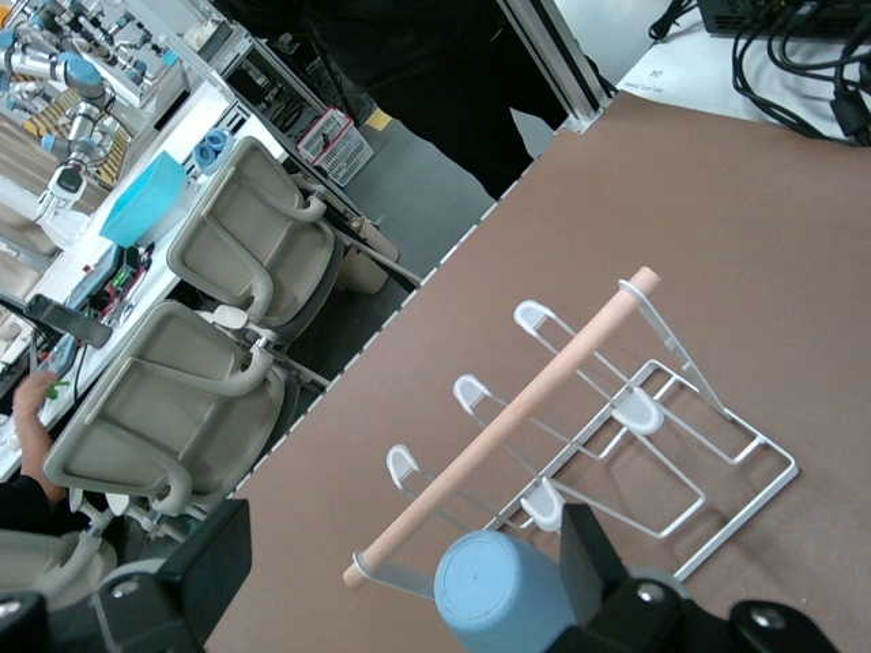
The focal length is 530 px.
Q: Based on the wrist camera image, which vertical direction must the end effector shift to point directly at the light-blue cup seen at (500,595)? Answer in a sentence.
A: To point straight at the light-blue cup seen at (500,595), the robot's hand shifts in its camera picture down.
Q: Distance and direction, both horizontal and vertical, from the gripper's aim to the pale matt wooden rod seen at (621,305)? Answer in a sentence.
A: Aiming the tool tip at the pale matt wooden rod seen at (621,305) without moving forward requires 10.9 cm right and 6.6 cm up.
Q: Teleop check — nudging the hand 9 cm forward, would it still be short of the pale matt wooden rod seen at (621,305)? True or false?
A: True.
